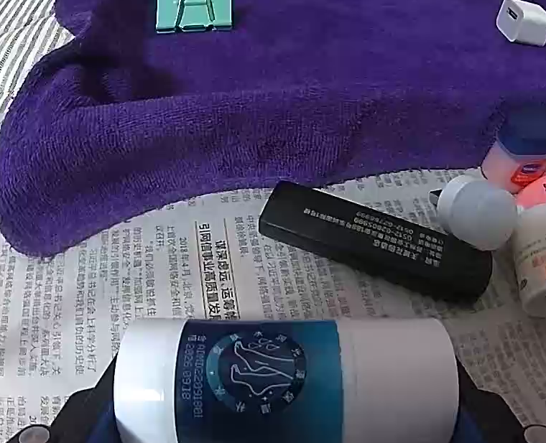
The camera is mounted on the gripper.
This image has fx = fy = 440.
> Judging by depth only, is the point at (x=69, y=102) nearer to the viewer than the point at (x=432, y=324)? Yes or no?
No
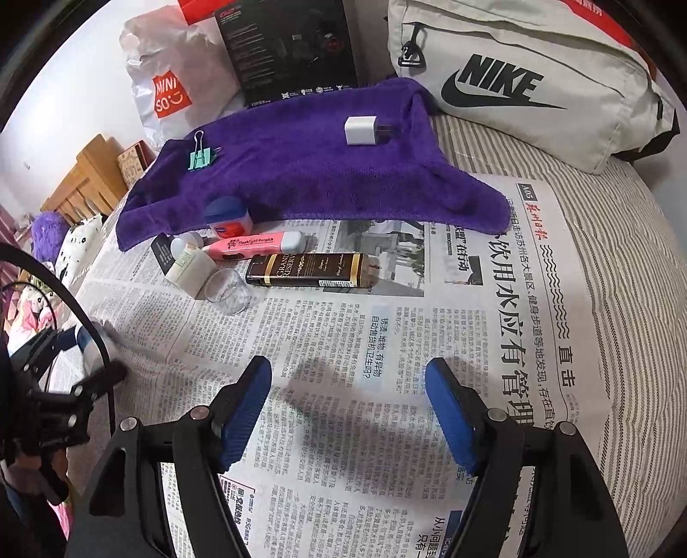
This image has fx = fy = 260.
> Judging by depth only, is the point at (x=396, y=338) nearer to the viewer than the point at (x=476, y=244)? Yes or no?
Yes
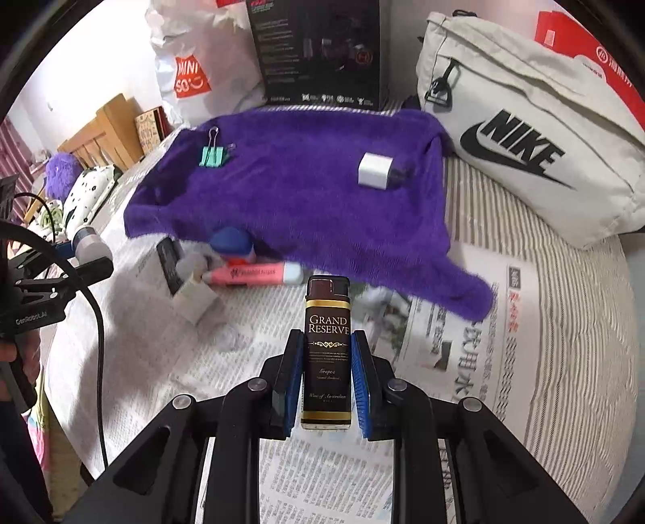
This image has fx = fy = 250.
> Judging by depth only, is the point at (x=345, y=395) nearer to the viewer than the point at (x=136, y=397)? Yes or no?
Yes
